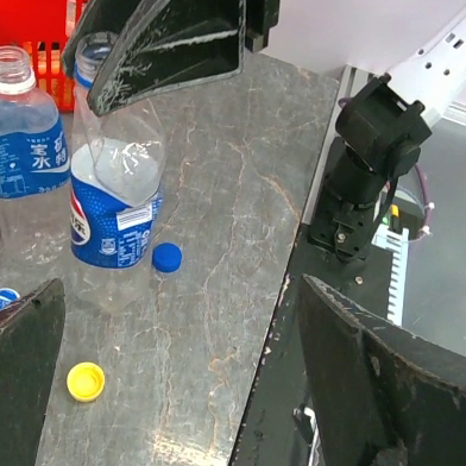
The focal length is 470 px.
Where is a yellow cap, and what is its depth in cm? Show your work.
Location: (86, 381)
Edge pixels: (85, 363), (85, 401)
Apparent size = 401 − 363 = 38 px
Actual size ≈ 3.1 cm
Distance from the camera = focal length × actual size / apparent size = 470 × 3.1 / 38 = 38.3 cm
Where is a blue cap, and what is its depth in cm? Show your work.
Location: (168, 256)
Edge pixels: (167, 243), (167, 272)
Apparent size = 272 − 243 = 29 px
Actual size ≈ 3.1 cm
Distance from the camera = focal length × actual size / apparent size = 470 × 3.1 / 29 = 50.2 cm
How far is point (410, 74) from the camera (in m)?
0.459
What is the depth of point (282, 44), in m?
0.781
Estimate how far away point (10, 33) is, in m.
0.479
